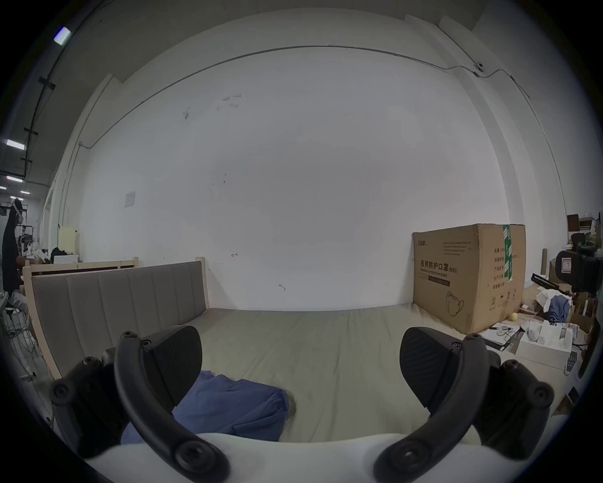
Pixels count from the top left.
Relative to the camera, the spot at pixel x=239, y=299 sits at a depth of 47 inches.
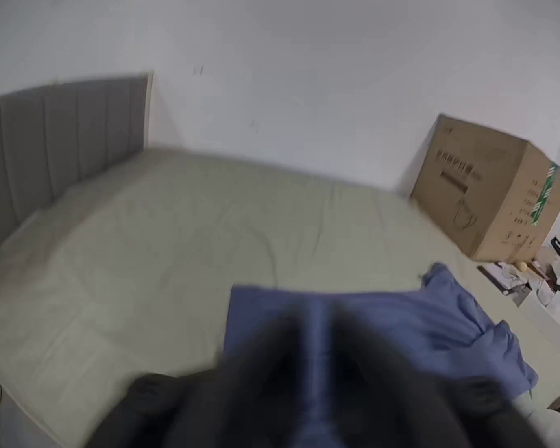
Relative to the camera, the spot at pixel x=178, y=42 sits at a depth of 33 inches.
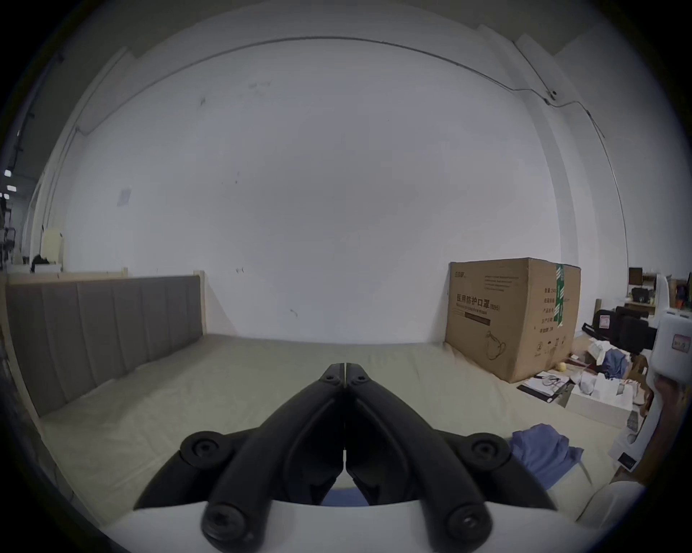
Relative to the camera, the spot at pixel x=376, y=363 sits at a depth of 34 inches.
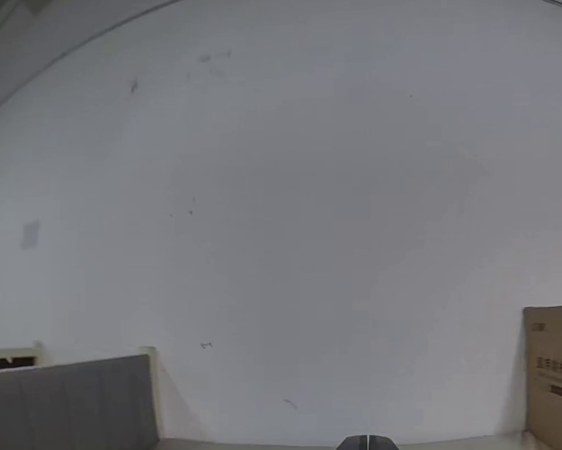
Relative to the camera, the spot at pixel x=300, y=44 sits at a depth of 62 inches.
